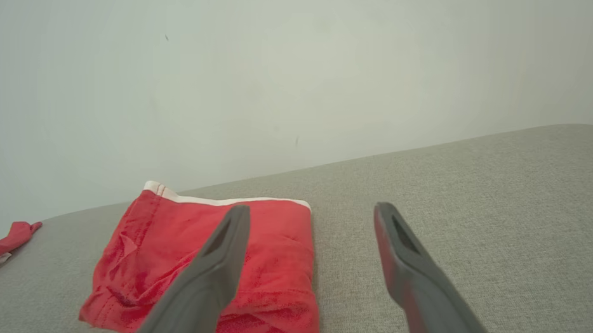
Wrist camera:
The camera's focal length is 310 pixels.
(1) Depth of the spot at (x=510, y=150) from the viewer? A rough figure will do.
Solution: 383 mm
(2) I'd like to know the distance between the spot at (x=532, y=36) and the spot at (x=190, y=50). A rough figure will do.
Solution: 629 mm
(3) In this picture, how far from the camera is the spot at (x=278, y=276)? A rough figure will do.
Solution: 204 mm
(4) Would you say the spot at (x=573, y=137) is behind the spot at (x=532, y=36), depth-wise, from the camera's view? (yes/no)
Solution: no
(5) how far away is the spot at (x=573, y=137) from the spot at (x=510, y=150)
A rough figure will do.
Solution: 99 mm
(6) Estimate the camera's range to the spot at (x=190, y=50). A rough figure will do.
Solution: 645 mm
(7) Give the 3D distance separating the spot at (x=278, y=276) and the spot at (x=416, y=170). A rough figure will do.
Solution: 256 mm
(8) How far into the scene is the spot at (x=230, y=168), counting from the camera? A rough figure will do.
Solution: 726 mm
